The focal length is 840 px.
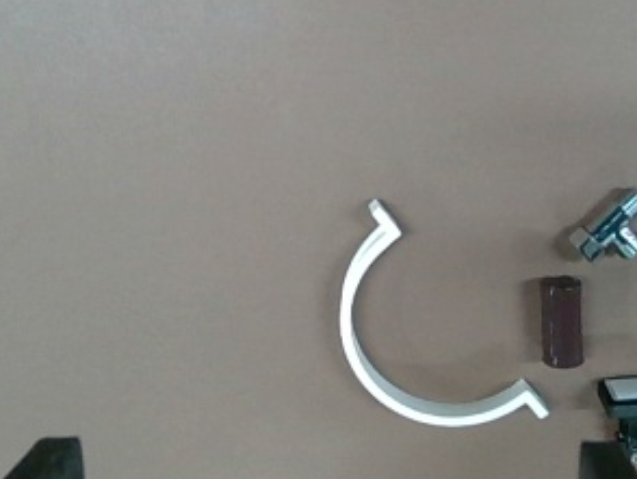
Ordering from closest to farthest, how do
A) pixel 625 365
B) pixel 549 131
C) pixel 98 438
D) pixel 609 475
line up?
pixel 609 475 → pixel 549 131 → pixel 625 365 → pixel 98 438

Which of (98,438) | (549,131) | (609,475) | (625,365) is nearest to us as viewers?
(609,475)

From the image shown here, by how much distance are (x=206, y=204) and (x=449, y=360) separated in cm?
21.2

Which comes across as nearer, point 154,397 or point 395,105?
point 395,105

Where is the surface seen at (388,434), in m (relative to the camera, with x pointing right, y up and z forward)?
(0.054, -0.146, 0.645)

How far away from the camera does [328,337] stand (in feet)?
2.064

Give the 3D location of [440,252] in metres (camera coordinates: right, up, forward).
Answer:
(0.089, -0.009, 0.609)

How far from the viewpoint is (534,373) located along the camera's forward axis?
62.6cm

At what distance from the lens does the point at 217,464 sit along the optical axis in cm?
65.9

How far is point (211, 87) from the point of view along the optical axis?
0.591 m

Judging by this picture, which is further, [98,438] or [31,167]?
[98,438]

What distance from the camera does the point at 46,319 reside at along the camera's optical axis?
25.19 inches

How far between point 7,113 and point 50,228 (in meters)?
0.087

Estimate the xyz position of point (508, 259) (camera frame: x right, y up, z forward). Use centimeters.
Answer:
(13.8, -1.4, 60.7)

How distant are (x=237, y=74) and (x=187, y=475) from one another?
306 millimetres

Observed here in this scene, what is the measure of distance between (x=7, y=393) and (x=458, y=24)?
429 mm

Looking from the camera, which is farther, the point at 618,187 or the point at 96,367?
the point at 96,367

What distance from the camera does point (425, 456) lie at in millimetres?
647

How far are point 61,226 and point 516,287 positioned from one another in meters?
0.333

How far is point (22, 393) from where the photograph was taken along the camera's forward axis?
2.149ft

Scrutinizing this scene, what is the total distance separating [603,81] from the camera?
0.572 meters

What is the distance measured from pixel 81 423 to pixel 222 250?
17.4 cm

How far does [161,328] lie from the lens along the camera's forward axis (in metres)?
0.636
